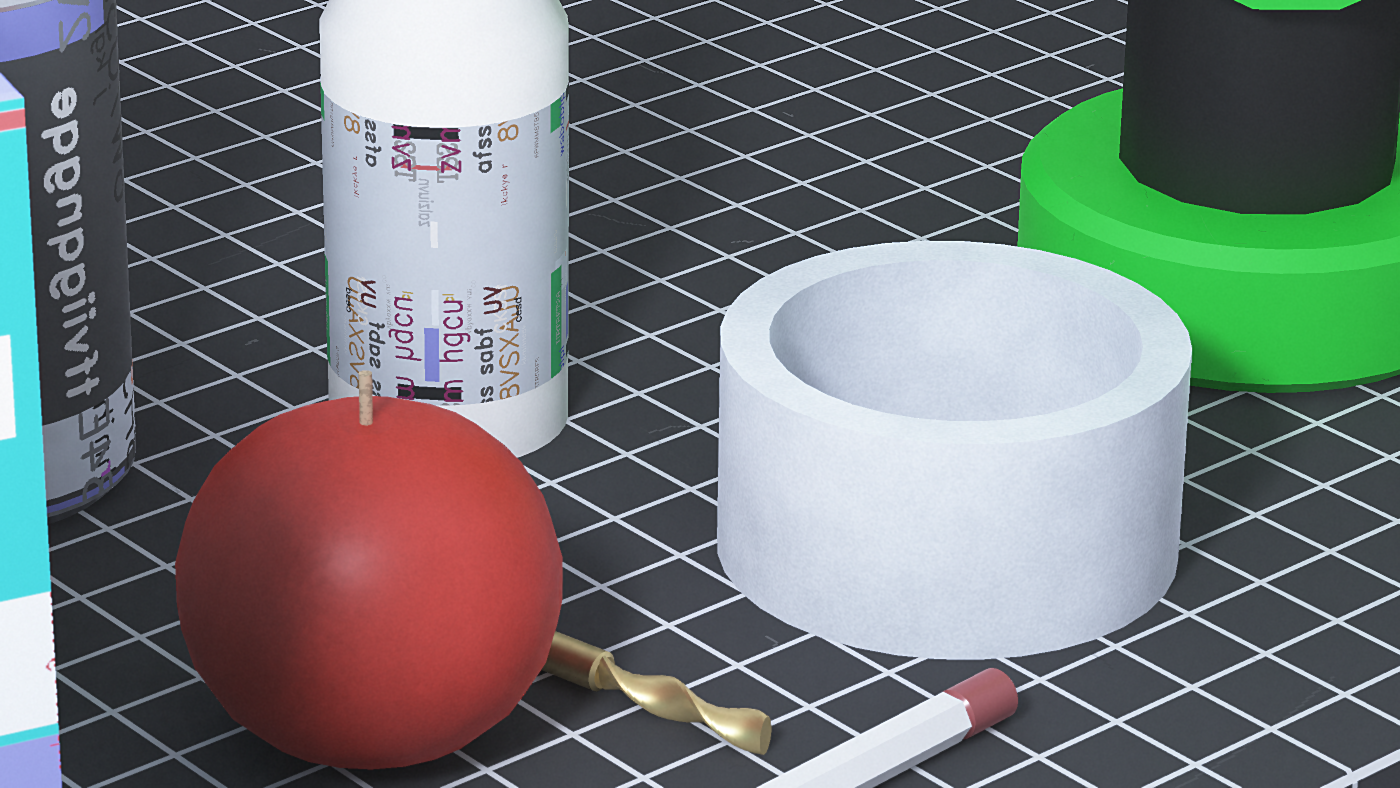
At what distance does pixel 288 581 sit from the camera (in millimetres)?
849

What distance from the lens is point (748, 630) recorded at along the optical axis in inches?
36.91

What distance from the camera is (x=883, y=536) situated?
91.9cm

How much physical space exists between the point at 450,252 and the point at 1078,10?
316 mm

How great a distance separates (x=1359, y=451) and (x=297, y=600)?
0.894 feet

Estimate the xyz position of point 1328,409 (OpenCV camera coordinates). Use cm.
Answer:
(13.9, 0.3, 103.1)

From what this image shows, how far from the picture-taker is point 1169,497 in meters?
0.94

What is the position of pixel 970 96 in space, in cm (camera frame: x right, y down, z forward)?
(6.9, -7.6, 118.9)

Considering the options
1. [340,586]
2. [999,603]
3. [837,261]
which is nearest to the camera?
[340,586]

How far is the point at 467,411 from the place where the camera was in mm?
994

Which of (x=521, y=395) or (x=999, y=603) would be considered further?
(x=521, y=395)

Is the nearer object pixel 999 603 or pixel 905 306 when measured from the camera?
pixel 999 603

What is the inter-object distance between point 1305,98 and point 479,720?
0.875ft

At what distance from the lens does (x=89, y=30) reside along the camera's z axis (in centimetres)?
93.5

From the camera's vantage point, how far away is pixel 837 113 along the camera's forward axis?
1.18 m

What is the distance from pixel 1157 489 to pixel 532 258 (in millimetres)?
145

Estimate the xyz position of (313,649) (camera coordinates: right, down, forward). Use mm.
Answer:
(-70, 46, 849)

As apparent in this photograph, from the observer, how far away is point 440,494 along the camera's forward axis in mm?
856

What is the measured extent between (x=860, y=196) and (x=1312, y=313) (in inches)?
5.76

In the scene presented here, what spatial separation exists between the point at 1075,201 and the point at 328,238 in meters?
0.17

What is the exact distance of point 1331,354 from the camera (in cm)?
103.1

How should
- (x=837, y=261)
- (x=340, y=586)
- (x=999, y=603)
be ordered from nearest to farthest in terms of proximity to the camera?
(x=340, y=586) → (x=999, y=603) → (x=837, y=261)
